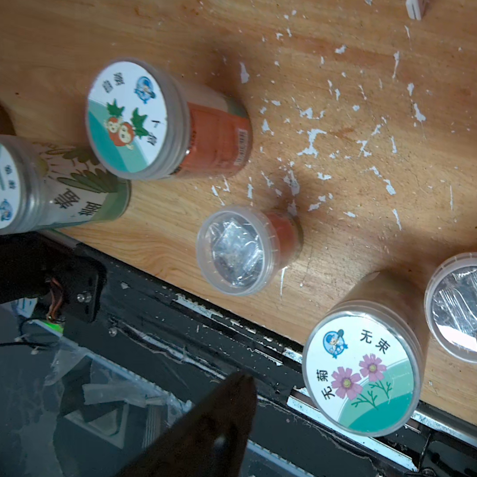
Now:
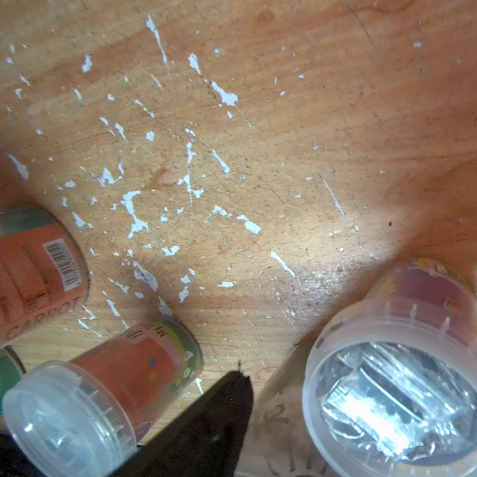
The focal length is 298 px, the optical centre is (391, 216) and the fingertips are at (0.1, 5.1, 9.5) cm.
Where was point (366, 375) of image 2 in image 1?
[465, 287]
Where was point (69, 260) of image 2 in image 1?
[244, 146]
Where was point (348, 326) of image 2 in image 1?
[470, 258]
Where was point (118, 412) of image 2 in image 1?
[278, 254]
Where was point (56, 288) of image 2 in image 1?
[232, 160]
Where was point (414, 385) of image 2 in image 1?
out of view
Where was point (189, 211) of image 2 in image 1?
[353, 160]
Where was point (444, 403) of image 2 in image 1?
out of view
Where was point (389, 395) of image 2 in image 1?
[471, 301]
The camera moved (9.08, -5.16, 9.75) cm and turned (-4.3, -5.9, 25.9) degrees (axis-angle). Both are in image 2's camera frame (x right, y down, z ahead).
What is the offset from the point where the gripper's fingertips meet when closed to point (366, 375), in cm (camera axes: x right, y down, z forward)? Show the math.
In image 1: (465, 287)
Lens distortion: small
Without the rotation = (465, 287) rotated by (4.3, 5.9, -25.9) degrees = (516, 219)
Disparity in y = 219 − 375 = -156 px
Pixels from centre = 219 − 216 = 3 px
Depth = (focal length × move down − pixels from centre × move ahead) / disparity = (298 × (-5.16) − 3 × 9.75) / (-156) = (-1537.68 − 29.25) / (-156) = -1566.93 / (-156) = 10.0 cm
Right of the camera ≈ -0.8 cm
Down from the camera ≈ 5.0 cm
Offset = (right, down, depth) − fingertips = (-0.8, 5.0, 10.0) − (0.1, 5.1, 9.5) = (-0.9, -0.1, 0.5) cm
Would closing now pinch that exact spot? maybe
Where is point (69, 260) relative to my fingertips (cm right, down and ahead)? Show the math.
In image 1: (244, 146)
Lens distortion: small
Without the rotation = (244, 146) rotated by (4.3, 5.9, -25.9) degrees = (258, 189)
Disparity in x = 258 − 69 = 189 px
Pixels from centre = 258 − 391 = -133 px
Depth = (focal length × move right − pixels from centre × move ahead) / disparity = (298 × 9.08 − (-133) × 9.75) / 189 = (2705.84 − (-1296.75)) / 189 = 4002.59 / 189 = 21.2 cm
Right of the camera ≈ -22.9 cm
Down from the camera ≈ 2.9 cm
Offset = (right, down, depth) − fingertips = (-22.9, 2.9, 21.2) − (0.1, 5.1, 9.5) = (-23.0, -2.2, 11.7) cm
Would closing now pinch that exact spot? no
